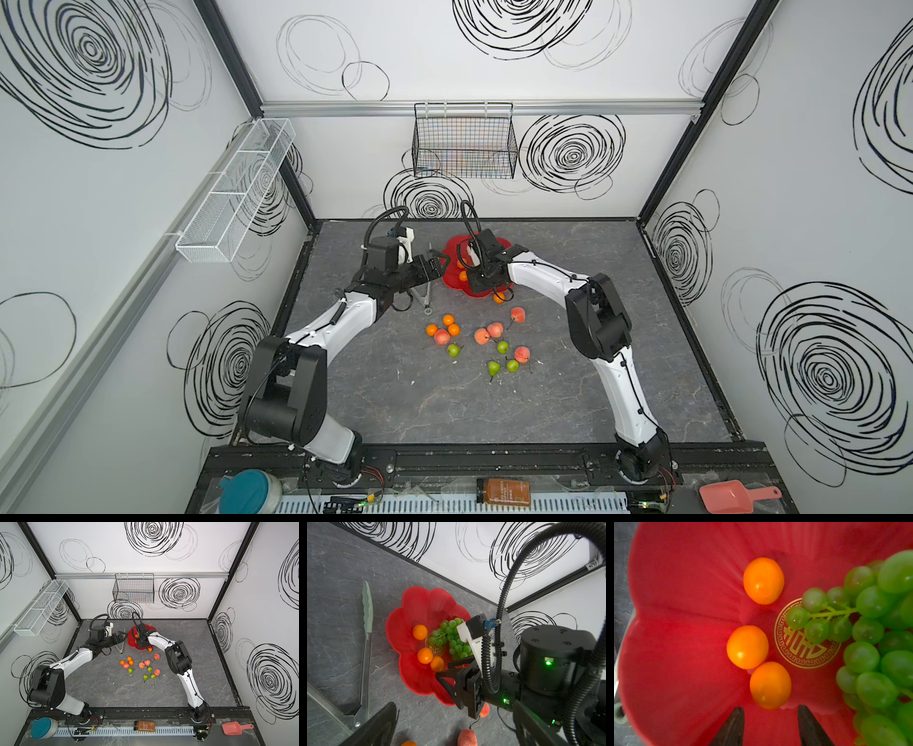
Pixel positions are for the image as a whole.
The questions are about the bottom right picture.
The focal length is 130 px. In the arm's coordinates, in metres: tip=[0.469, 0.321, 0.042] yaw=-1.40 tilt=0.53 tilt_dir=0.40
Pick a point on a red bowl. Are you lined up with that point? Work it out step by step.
Red bowl: at (678, 642)
Spot straight below the gripper: (769, 712)
Gap right in the picture ≈ -0.068 m
Gap up in the picture ≈ 0.047 m
Picture right, in the arm's axes = (cos(yaw), sin(yaw)) = (cos(-1.40), sin(-1.40)) = (0.170, -0.985)
Picture up, in the arm's axes = (-sin(yaw), cos(yaw)) = (0.985, 0.170)
Move = gap right · picture right + gap up · picture up = -0.068 · (0.170, -0.985) + 0.047 · (0.985, 0.170) = (0.035, 0.075) m
Goal = tip + move = (0.469, 0.321) + (0.035, 0.075) = (0.504, 0.396) m
Distance to move = √(0.035² + 0.075²) = 0.083 m
Lined up (within 0.02 m)? 0.083 ≥ 0.02, so no
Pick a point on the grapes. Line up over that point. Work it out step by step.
Grapes: at (880, 642)
Spot straight below the gripper: (769, 712)
Gap right in the picture ≈ 0.076 m
Gap up in the picture ≈ 0.046 m
Picture right, in the arm's axes = (cos(yaw), sin(yaw)) = (cos(-1.40), sin(-1.40)) = (0.170, -0.985)
Picture up, in the arm's axes = (-sin(yaw), cos(yaw)) = (0.985, 0.170)
Move = gap right · picture right + gap up · picture up = 0.076 · (0.170, -0.985) + 0.046 · (0.985, 0.170) = (0.058, -0.067) m
Goal = tip + move = (0.469, 0.321) + (0.058, -0.067) = (0.527, 0.254) m
Distance to move = √(0.058² + (-0.067)²) = 0.089 m
Lined up to begin with (within 0.02 m)? 0.089 ≥ 0.02, so no
